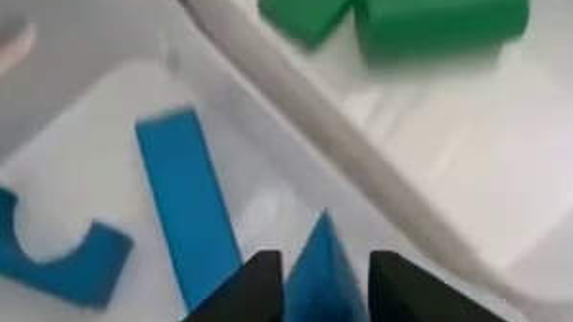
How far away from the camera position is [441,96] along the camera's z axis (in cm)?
26.4

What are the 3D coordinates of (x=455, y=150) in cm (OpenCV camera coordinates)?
(6.9, -0.4, 25.9)

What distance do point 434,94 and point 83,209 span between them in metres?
0.153

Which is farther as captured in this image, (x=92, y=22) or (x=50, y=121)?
(x=50, y=121)

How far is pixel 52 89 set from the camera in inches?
9.48

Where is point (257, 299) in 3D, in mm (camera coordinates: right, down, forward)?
(-4, 19, 84)

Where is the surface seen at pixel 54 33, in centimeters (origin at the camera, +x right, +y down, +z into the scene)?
(-8.3, -4.5, 21.7)

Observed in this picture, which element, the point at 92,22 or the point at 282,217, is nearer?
the point at 92,22

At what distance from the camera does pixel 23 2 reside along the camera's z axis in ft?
0.643

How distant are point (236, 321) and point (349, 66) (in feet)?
0.659

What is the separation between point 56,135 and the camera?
0.837 ft

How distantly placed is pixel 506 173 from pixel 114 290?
0.540 ft

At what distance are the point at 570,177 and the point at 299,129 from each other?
0.117 m

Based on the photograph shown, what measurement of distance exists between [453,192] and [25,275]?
16.7 centimetres

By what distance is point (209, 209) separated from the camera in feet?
0.772

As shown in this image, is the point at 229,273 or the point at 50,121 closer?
the point at 229,273

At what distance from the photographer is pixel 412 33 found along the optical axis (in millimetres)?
244

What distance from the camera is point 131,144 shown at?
0.255 m

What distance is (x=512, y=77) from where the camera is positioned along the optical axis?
26.7 cm

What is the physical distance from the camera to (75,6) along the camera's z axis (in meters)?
0.215

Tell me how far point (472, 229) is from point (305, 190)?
6.9cm
